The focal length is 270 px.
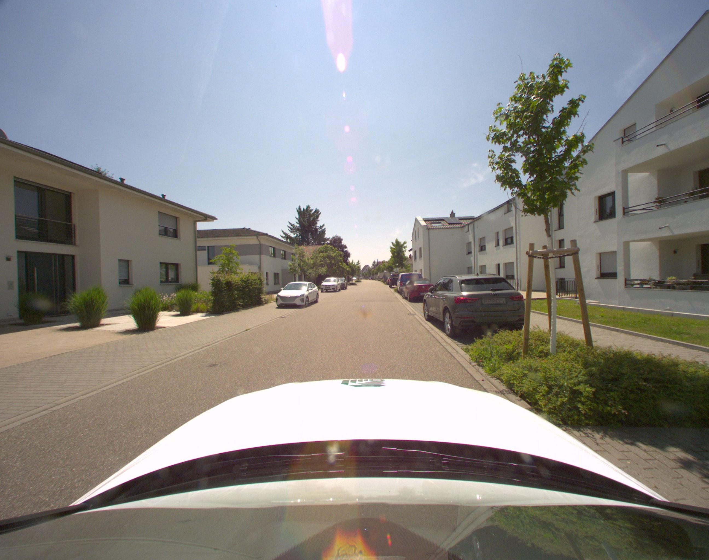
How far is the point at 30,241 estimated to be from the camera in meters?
10.2

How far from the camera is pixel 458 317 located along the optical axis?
20.9 feet

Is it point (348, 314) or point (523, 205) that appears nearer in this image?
point (523, 205)

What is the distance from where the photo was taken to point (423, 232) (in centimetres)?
3307

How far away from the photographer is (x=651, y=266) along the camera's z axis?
1114cm

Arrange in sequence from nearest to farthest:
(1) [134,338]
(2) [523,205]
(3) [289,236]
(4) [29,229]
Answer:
(2) [523,205], (1) [134,338], (4) [29,229], (3) [289,236]

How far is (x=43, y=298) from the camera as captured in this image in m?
9.18

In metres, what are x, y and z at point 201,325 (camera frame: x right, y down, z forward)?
(-5.83, 1.71, 9.76)

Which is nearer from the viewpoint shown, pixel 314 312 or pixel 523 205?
pixel 523 205

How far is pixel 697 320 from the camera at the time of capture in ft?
24.3

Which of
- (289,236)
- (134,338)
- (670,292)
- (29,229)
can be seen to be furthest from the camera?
(289,236)

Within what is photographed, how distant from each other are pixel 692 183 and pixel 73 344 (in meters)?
21.7

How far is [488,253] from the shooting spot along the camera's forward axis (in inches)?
1026

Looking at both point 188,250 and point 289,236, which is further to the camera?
point 289,236

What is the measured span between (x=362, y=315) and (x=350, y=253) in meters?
59.3

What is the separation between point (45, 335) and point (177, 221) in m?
10.4

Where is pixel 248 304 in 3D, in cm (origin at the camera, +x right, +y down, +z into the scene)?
(-634, 145, 1514)

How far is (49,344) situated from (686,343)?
14389 millimetres

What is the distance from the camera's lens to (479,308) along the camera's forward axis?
19.4 feet

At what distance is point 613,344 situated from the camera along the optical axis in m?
5.57

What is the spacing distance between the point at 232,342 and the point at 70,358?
3222 millimetres

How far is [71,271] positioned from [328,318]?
1168cm

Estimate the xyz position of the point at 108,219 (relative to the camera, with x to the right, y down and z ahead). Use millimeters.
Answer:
(-11480, -2637, 12117)
